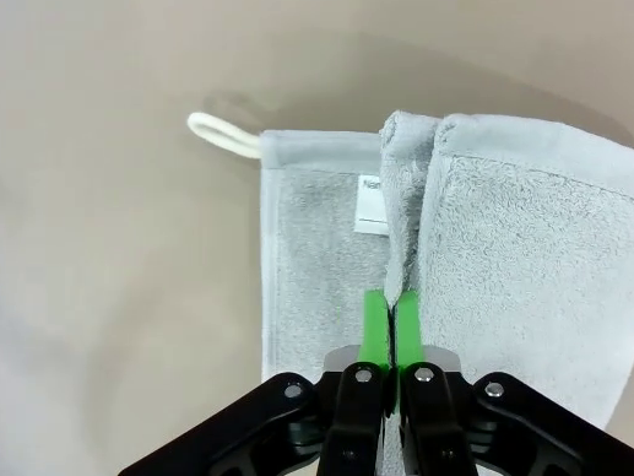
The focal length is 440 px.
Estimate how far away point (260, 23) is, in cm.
18.6
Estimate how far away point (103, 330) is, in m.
0.226
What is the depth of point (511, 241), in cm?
18.1
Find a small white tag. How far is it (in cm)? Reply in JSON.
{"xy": [369, 212], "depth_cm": 18.8}
